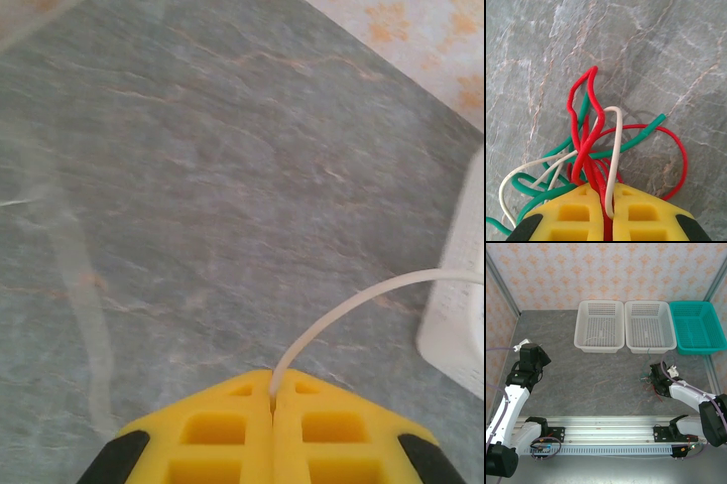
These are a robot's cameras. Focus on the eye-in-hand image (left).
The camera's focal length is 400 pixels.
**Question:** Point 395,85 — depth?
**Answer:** 48.0 centimeters, roughly.

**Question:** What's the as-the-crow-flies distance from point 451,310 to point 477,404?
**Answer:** I get 11.9 centimeters.

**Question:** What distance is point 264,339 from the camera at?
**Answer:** About 30.5 centimeters from the camera.

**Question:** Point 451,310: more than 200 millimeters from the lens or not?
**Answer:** Yep.

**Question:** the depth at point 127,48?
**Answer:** Somewhere near 37.3 centimeters.

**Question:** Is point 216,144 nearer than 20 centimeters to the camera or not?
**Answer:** Nope.

